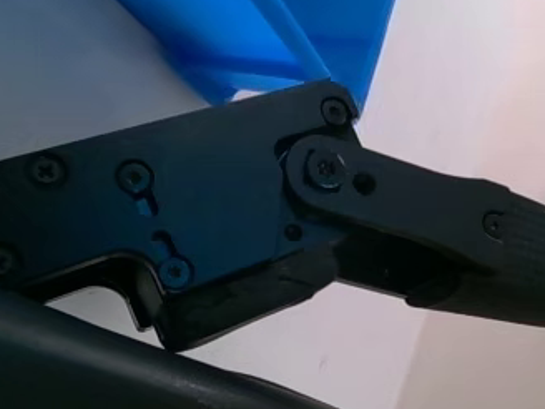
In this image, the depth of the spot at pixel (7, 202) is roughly 3 inches.
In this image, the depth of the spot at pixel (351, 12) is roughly 11 inches.
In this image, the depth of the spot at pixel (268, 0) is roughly 8 inches.
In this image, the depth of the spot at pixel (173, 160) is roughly 3 inches.
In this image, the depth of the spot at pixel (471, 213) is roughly 4 inches.
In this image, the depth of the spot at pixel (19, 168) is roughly 3 inches.
